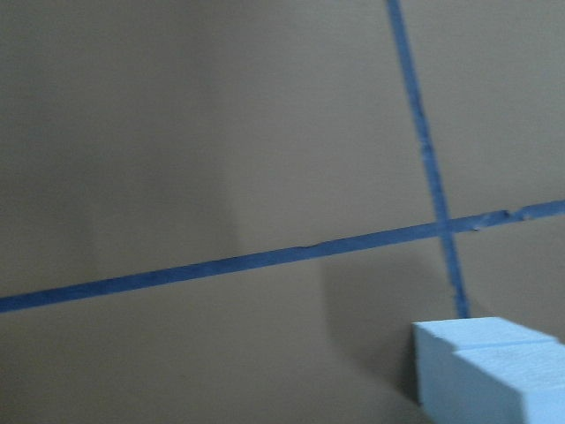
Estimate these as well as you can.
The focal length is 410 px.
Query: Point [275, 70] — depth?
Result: That's 11.0 inches.
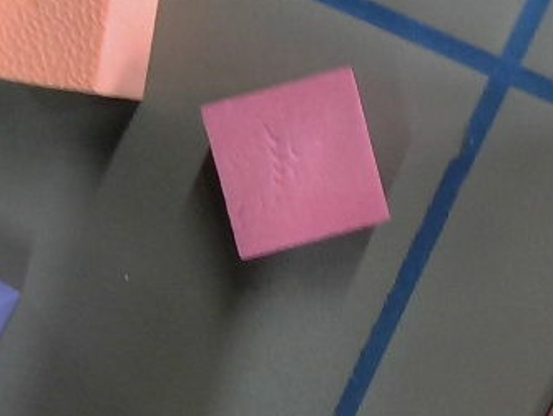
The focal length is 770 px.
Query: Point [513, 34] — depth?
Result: That's 13.4 inches.
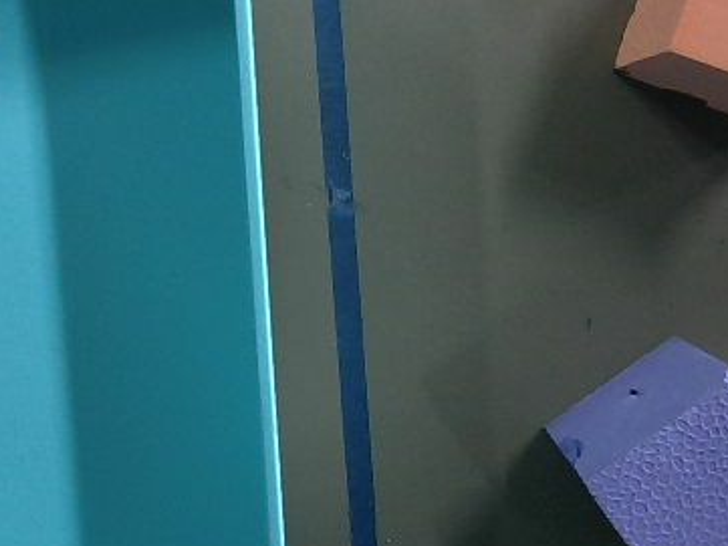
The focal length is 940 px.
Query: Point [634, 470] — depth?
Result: That's 11.9 inches.
